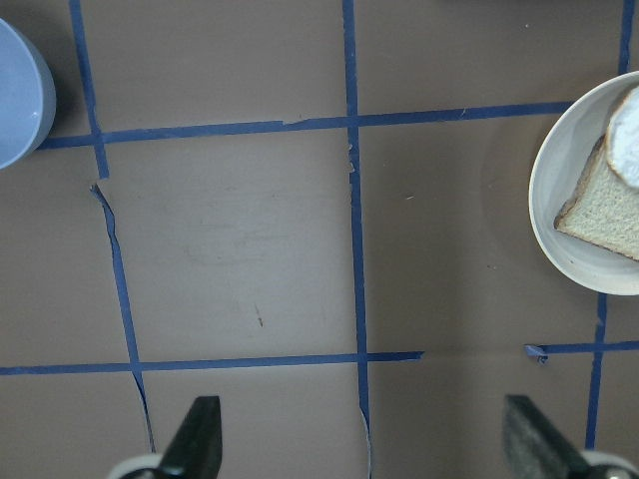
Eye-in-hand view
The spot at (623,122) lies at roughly 395 mm from the camera.
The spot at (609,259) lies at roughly 444 mm from the camera.
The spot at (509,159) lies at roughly 433 mm from the camera.
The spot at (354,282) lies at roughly 470 mm from the camera.
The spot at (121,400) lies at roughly 514 mm from the camera.
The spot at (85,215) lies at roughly 464 mm from the camera.
